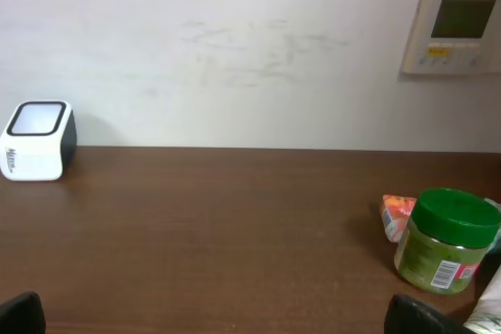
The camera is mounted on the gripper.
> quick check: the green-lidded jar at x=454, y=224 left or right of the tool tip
Right.
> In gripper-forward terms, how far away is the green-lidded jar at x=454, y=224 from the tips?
Roughly 17.6 cm.
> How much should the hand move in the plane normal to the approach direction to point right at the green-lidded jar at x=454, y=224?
20.5 cm to the right; 7.5 cm down.
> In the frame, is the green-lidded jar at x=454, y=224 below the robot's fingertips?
No.
